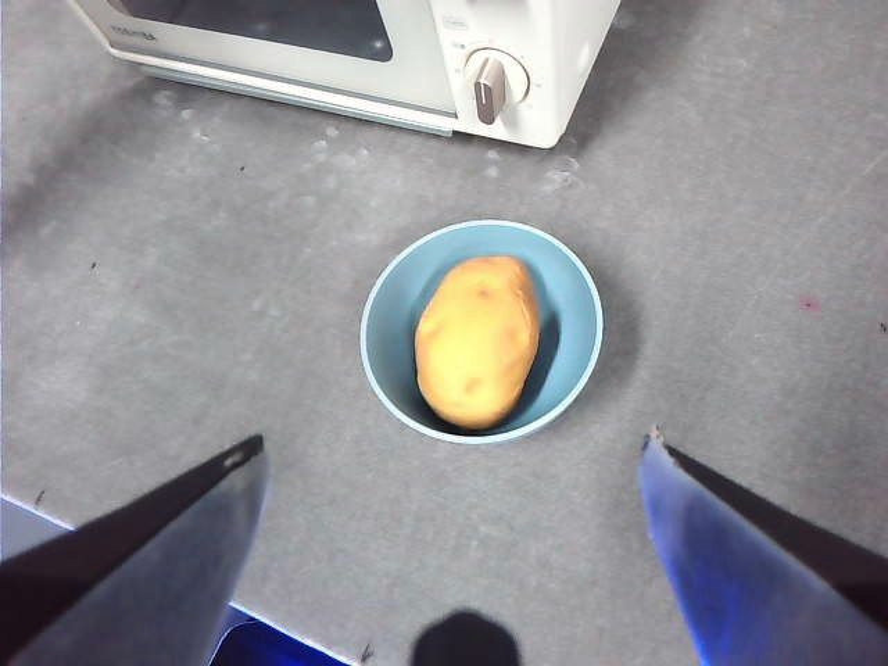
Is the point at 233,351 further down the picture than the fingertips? No.
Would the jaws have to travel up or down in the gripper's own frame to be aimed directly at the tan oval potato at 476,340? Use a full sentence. In the end effector's frame, the vertical direction toward the tan oval potato at 476,340 is down.
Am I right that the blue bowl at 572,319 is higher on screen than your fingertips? Yes.
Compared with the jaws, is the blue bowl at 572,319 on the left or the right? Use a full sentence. Relative to the gripper, the blue bowl at 572,319 is on the right.
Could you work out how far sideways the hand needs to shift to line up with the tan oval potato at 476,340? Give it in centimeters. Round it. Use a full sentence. Measured left/right from the fingertips, the tan oval potato at 476,340 sits 1 cm to the right.
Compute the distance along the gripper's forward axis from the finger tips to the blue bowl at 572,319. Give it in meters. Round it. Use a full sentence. The fingertips would draw level with the blue bowl at 572,319 after a forward move of 0.20 m.
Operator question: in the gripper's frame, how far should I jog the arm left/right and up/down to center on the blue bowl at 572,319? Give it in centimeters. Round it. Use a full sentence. To line the gripper up with the blue bowl at 572,319 in its own frame, it should move 6 cm to the right and 4 cm down.
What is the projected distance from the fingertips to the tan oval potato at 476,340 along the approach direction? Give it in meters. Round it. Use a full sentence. To be level with the tan oval potato at 476,340, the gripper must still advance 0.17 m.
